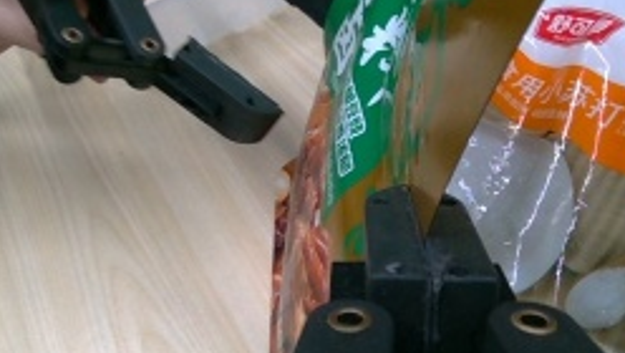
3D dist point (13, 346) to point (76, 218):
72 millimeters.
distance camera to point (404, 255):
80 millimeters.
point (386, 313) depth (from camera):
70 millimeters.
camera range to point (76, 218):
309 millimeters.
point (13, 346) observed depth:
268 millimeters.
